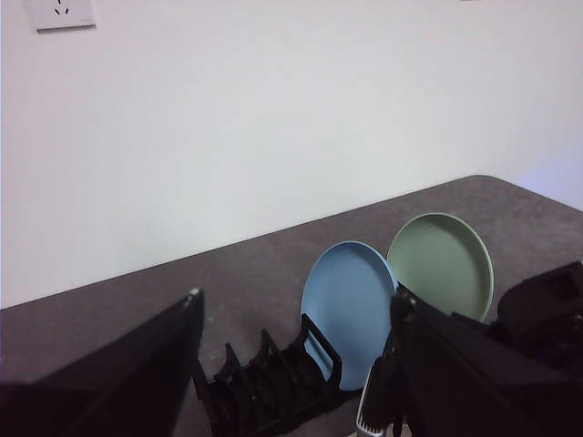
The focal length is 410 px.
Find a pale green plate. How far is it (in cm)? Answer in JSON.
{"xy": [442, 264], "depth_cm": 64.1}
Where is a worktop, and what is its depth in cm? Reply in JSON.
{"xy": [247, 274], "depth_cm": 84.2}
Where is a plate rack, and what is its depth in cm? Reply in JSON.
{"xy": [265, 392], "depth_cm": 56.4}
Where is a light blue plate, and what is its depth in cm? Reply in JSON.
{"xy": [346, 310], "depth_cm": 60.4}
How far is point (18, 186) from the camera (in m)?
0.716
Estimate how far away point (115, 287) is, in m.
0.830
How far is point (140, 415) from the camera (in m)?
0.090
